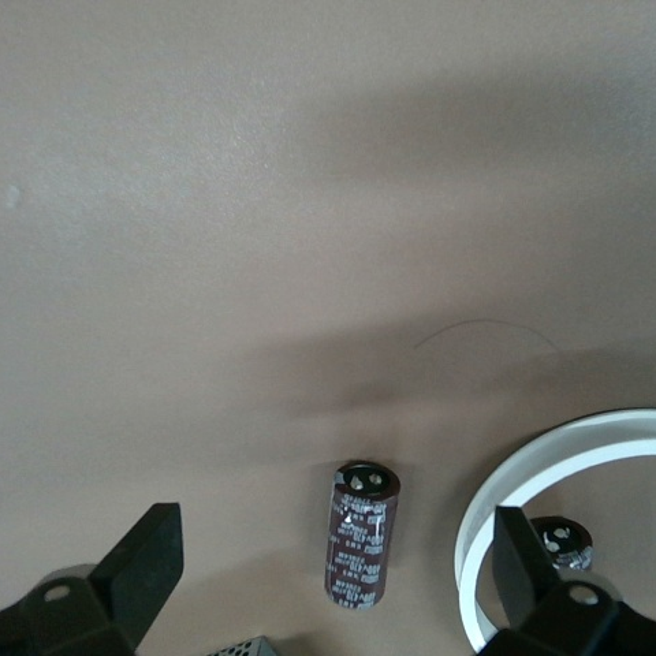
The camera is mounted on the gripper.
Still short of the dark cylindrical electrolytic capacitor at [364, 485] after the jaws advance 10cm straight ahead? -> no
